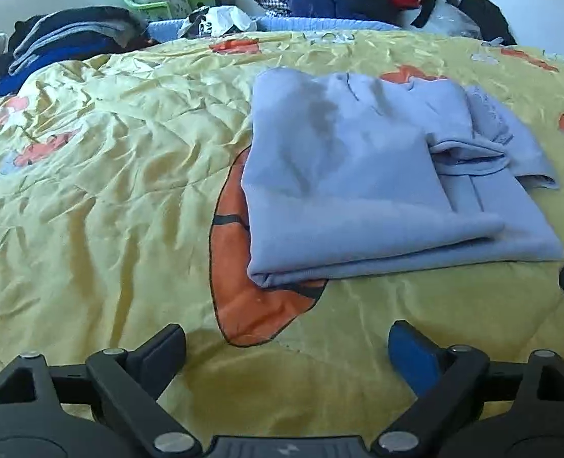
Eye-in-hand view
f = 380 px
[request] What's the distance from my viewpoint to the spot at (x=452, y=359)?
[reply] About 96 mm
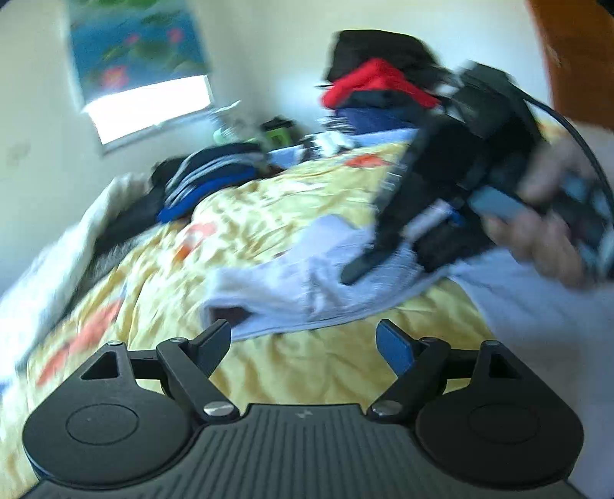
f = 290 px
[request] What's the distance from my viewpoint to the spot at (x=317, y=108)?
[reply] About 2380 mm
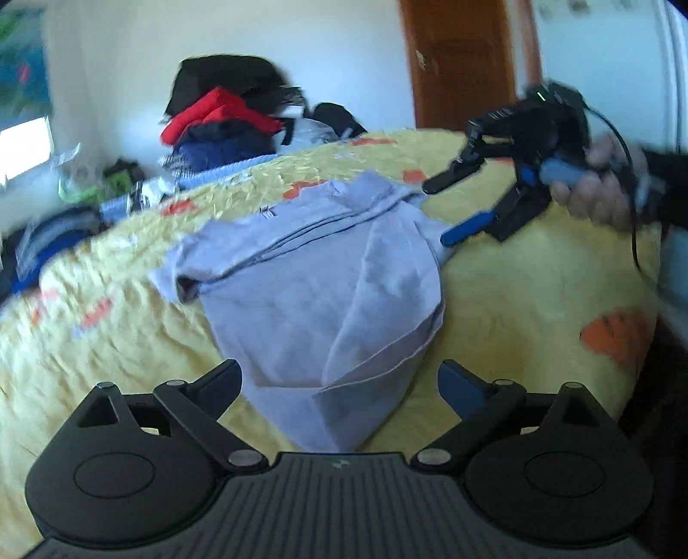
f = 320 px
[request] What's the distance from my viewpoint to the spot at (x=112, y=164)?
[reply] About 2129 mm
